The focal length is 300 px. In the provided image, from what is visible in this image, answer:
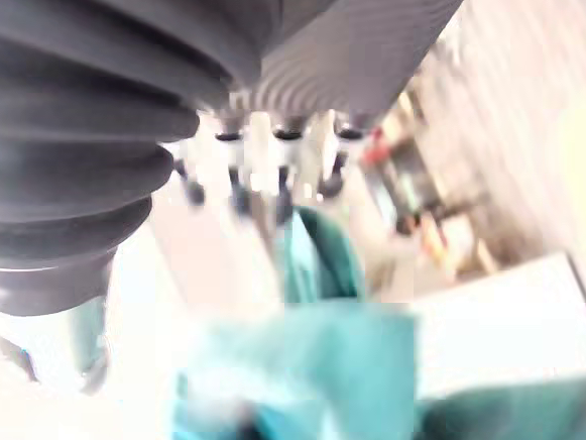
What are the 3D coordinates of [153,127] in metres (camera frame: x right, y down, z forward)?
(-0.031, -0.020, 0.067)

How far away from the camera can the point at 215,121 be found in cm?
12.9

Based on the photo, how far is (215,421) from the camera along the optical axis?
11.8 cm

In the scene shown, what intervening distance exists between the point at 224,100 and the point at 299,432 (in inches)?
6.10

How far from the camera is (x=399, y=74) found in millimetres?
108

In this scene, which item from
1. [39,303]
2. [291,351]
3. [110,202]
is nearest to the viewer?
[110,202]

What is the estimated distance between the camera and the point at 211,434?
11.7 cm

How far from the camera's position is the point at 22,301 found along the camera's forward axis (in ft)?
0.322

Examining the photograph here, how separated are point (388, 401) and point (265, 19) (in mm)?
168

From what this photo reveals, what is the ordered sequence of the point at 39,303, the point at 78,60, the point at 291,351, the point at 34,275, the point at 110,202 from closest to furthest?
1. the point at 78,60
2. the point at 110,202
3. the point at 34,275
4. the point at 39,303
5. the point at 291,351

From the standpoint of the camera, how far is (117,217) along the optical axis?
0.282ft

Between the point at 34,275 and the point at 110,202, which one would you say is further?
the point at 34,275

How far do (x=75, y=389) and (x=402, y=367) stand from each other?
25.8cm

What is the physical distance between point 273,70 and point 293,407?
145mm

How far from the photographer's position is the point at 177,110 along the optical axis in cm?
7.1

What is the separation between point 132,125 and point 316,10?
0.048m

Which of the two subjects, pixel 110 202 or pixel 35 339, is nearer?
pixel 110 202

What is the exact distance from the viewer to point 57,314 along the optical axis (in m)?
0.180

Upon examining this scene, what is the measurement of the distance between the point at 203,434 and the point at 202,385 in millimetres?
20

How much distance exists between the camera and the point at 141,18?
0.160ft

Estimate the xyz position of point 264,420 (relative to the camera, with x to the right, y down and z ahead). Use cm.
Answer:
(-1.5, 10.5, 15.4)

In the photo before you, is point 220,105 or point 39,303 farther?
point 39,303

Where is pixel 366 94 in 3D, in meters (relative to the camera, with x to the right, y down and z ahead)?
(0.027, -0.046, 0.117)
